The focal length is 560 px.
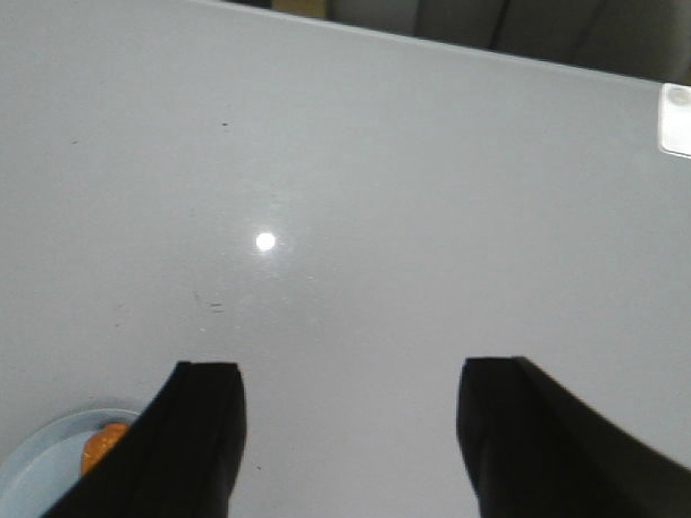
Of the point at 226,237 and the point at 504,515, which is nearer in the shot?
the point at 504,515

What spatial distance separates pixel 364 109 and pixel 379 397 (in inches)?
13.17

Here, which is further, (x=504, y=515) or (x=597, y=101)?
(x=597, y=101)

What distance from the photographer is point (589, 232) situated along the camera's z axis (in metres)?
0.60

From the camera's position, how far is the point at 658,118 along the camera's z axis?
66.5cm

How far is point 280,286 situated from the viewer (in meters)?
0.56

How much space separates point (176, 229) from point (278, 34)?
0.29 meters

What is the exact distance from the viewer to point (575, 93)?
67.6cm

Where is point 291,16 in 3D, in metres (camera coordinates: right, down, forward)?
(-0.070, -0.313, 0.718)

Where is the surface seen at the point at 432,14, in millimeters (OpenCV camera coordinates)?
(127, -357, 814)

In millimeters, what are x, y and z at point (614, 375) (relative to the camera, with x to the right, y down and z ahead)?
(251, 109, 531)

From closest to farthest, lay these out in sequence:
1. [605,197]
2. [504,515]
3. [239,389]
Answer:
[504,515] < [239,389] < [605,197]

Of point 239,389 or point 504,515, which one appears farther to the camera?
point 239,389

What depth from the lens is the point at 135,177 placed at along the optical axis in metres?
0.60

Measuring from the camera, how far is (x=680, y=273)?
1.900ft

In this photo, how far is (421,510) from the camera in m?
0.48

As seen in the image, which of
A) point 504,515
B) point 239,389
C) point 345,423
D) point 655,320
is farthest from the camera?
point 655,320

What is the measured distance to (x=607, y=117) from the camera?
663 millimetres

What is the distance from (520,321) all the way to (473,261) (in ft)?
0.25

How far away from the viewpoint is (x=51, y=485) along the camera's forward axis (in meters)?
0.47

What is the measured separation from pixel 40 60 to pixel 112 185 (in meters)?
0.21

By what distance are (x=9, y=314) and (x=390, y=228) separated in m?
0.38
